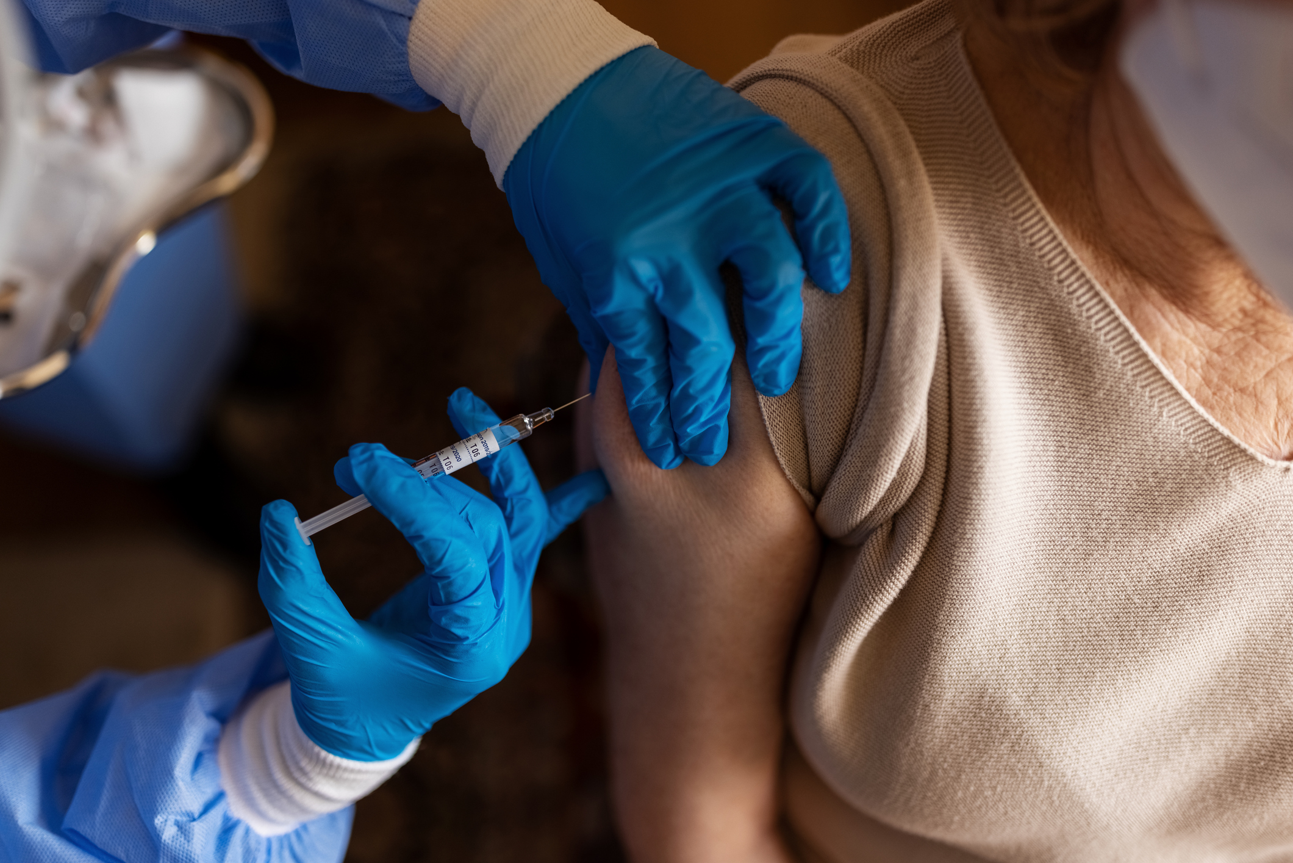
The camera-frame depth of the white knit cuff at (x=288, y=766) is 0.485 m.
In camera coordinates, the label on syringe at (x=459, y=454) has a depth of 0.469 m.
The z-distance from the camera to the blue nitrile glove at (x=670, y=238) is 0.413 m.
